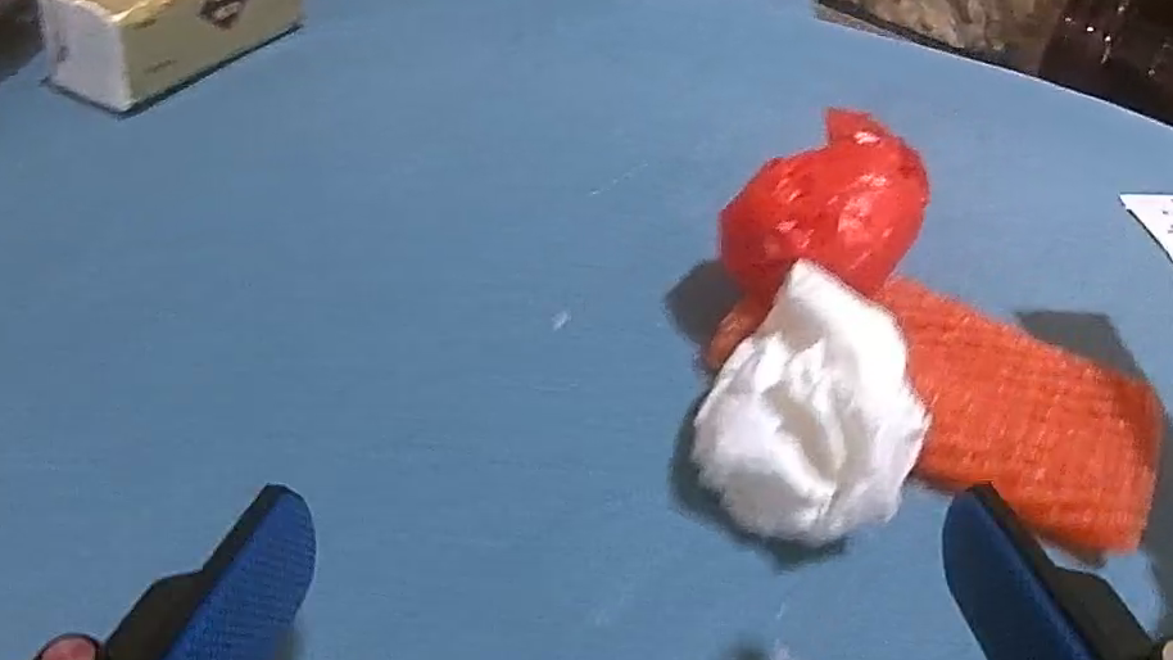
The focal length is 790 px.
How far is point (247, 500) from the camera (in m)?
0.167
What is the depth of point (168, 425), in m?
0.180
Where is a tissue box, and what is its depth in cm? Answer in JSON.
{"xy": [176, 18], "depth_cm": 29.6}
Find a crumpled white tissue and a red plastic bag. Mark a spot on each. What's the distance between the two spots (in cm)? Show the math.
Crumpled white tissue: at (811, 423), depth ≈ 16.0 cm
Red plastic bag: at (824, 204), depth ≈ 19.8 cm
Gap across the image ≈ 5.1 cm
Depth gap = 19.8 - 16.0 = 3.8 cm
Total distance = √(gap across the image² + depth gap²) = √(5.1² + 3.8²) = 6.4 cm
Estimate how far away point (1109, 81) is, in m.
1.053
